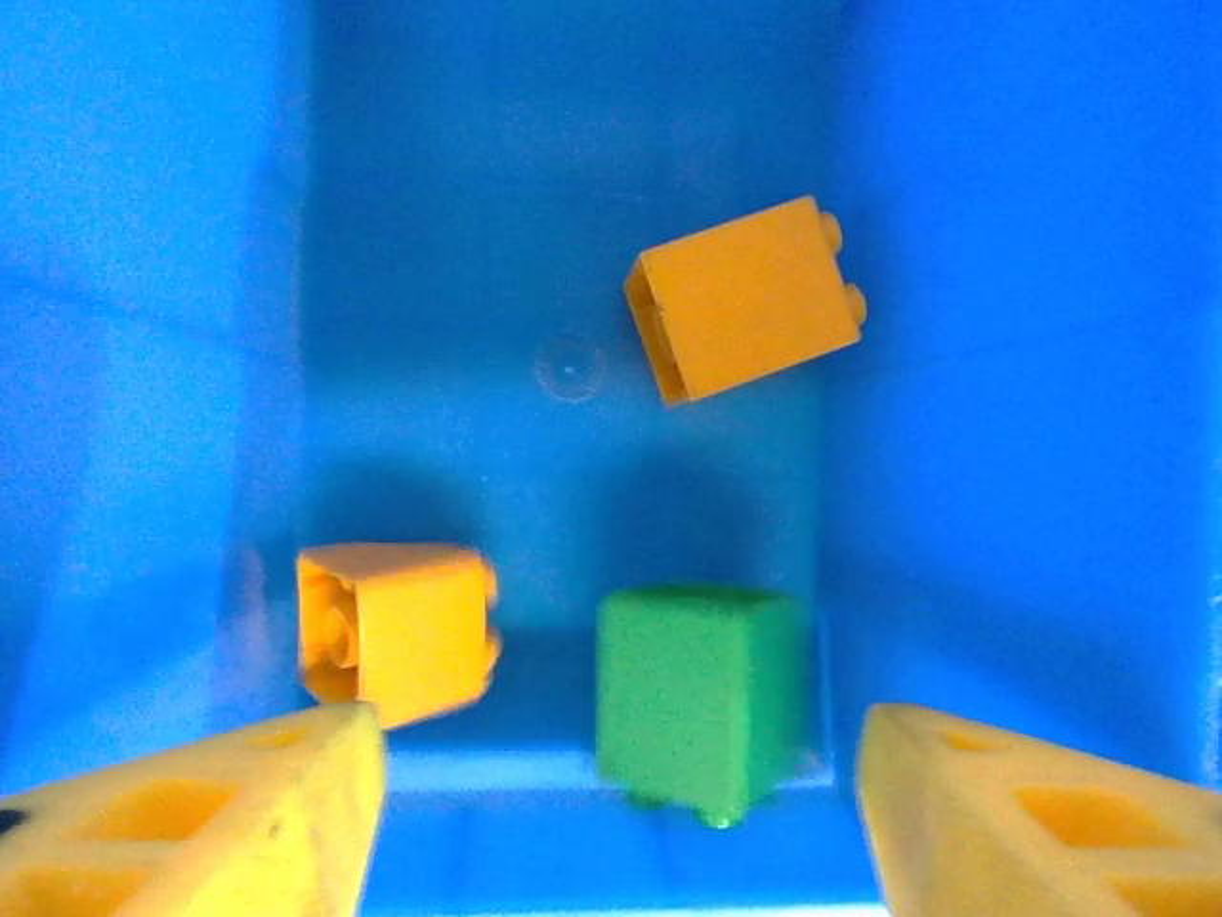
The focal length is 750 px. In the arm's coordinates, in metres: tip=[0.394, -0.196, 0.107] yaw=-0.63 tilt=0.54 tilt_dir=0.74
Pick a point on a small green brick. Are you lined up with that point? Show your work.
Small green brick: pixel (701, 663)
Going straight down, the gripper lands at: (578, 586)
Offset right in the image ≈ 0.020 m
Offset up in the image ≈ -0.007 m
Image right, in the arm's axes = (cos(yaw), sin(yaw)) = (cos(-0.63), sin(-0.63)) = (0.808, -0.589)
Image up, in the arm's axes = (-sin(yaw), cos(yaw)) = (0.589, 0.808)
Move = offset right * image right + offset up * image up = 0.020 * (0.808, -0.589) + (-0.007) * (0.589, 0.808) = (0.012, -0.017) m
New position = tip + move = (0.394, -0.196) + (0.012, -0.017) = (0.406, -0.213) m
Length of the move = sqrt(0.012^2 + (-0.017)^2) = 0.021 m
Lined up (within 0.02 m)? 0.021 >= 0.02, so no
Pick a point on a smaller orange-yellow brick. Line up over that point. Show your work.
Smaller orange-yellow brick: pixel (739, 300)
Going straight down, the gripper lands at: (578, 586)
Offset right in the image ≈ 0.030 m
Offset up in the image ≈ 0.063 m
Image right, in the arm's axes = (cos(yaw), sin(yaw)) = (cos(-0.63), sin(-0.63)) = (0.808, -0.589)
Image up, in the arm's axes = (-sin(yaw), cos(yaw)) = (0.589, 0.808)
Move = offset right * image right + offset up * image up = 0.030 * (0.808, -0.589) + 0.063 * (0.589, 0.808) = (0.061, 0.033) m
New position = tip + move = (0.394, -0.196) + (0.061, 0.033) = (0.455, -0.163) m
Length of the move = sqrt(0.061^2 + 0.033^2) = 0.069 m
Lined up already (within 0.02 m)? 0.069 >= 0.02, so no
